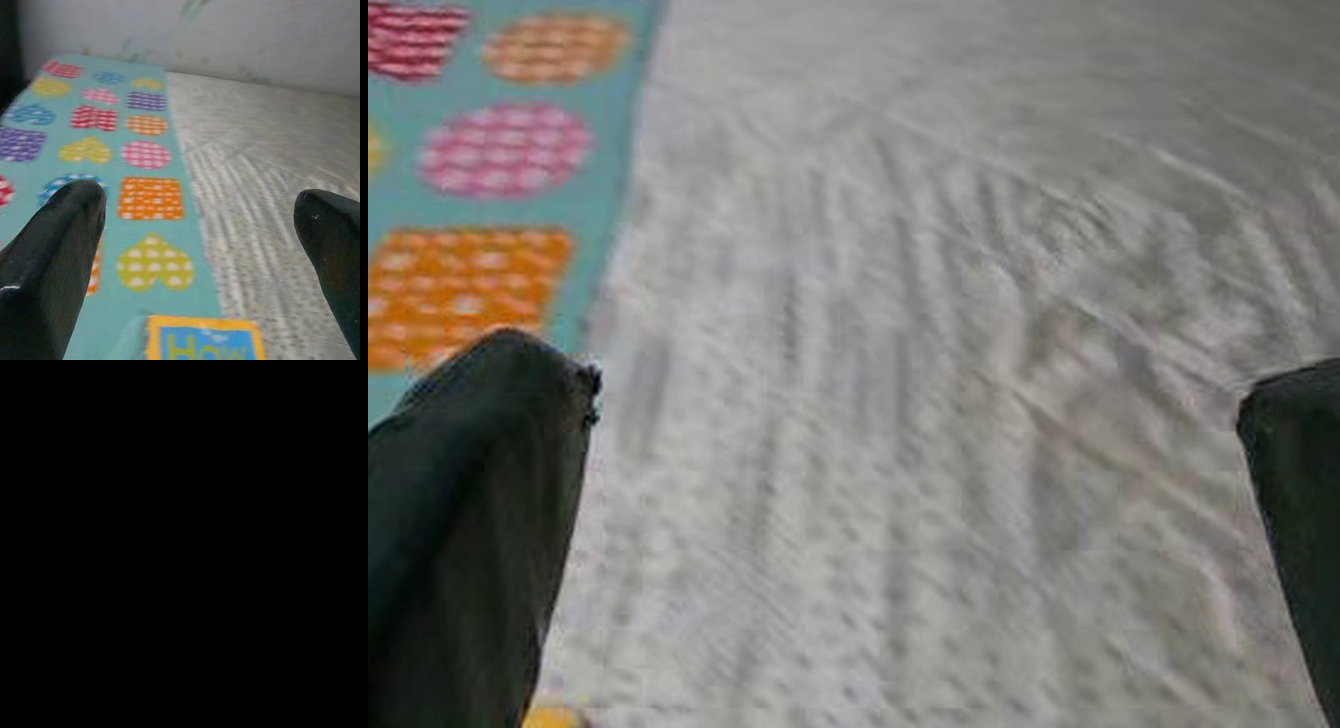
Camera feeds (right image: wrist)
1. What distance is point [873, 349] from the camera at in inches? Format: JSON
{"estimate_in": 23.4}
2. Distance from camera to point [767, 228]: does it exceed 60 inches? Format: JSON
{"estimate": false}
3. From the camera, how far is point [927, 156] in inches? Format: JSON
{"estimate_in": 29.2}
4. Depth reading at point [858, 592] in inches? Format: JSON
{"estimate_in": 18.7}
